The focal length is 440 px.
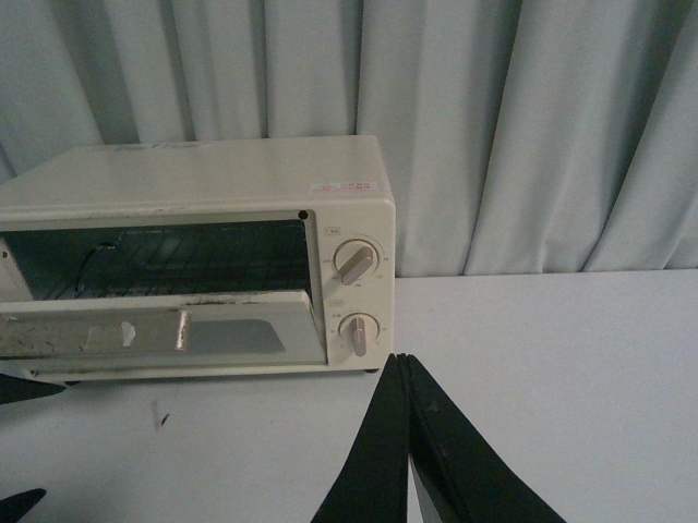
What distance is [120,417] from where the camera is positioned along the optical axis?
0.405m

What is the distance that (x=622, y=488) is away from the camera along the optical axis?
32.8cm

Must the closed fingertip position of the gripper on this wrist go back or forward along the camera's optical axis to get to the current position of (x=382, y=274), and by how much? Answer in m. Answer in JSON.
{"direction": "forward", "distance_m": 0.259}

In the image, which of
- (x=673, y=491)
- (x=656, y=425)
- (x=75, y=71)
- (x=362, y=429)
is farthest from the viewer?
(x=75, y=71)

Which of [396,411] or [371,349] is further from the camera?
[371,349]

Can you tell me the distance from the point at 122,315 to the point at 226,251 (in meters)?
0.240

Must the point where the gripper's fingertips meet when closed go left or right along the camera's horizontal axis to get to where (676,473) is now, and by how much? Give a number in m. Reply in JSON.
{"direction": "right", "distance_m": 0.248}

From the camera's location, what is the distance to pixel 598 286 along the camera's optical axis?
554 mm

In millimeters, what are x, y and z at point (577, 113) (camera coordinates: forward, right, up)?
(462, 245, 164)

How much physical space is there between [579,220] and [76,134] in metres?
0.605

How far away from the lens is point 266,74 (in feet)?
1.514

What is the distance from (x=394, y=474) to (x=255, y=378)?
1.294ft

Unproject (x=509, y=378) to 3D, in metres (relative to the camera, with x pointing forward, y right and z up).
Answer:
(0.428, 0.159, -0.111)

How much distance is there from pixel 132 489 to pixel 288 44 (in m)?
0.429

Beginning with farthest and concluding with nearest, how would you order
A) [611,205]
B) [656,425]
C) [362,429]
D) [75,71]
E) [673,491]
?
[611,205] > [75,71] > [656,425] > [673,491] > [362,429]

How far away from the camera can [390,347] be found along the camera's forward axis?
39.9 cm

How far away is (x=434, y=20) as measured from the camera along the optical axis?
424 millimetres

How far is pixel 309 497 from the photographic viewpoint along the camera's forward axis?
33.0 centimetres

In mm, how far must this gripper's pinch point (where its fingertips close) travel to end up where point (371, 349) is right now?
305

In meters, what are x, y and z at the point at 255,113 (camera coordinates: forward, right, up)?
(0.483, -0.104, 0.171)

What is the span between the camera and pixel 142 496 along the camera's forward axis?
33.8 centimetres

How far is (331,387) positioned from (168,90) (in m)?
0.358

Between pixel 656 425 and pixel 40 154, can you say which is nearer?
pixel 656 425

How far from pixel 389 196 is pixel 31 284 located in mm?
307

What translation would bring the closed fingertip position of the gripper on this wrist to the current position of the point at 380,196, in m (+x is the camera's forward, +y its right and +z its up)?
(0.234, 0.016, 0.076)

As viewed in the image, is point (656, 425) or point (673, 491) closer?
point (673, 491)

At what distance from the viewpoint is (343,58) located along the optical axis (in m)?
0.451
